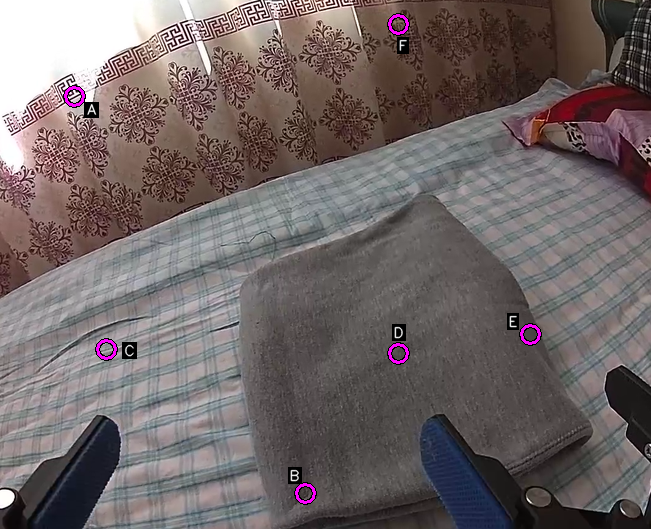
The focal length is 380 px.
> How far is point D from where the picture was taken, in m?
0.265
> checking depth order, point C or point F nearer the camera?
point C
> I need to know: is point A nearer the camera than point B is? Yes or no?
No
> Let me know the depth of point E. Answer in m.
0.246
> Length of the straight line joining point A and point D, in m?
0.677
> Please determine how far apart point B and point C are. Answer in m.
0.323
